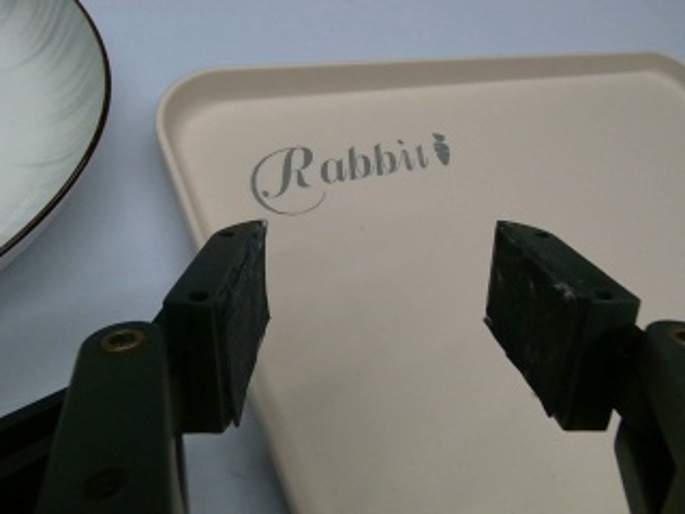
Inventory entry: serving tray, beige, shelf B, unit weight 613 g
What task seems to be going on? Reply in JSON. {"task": "holding an open, empty gripper over a tray, perhaps to pick up or place something"}
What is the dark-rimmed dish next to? A beige tray
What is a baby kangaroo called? A joey
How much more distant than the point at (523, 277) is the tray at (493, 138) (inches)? The tray at (493, 138) is farther by 5.7 in.
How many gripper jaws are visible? There are two gripper jaws visible.
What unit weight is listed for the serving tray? The listed unit weight is 613 g.
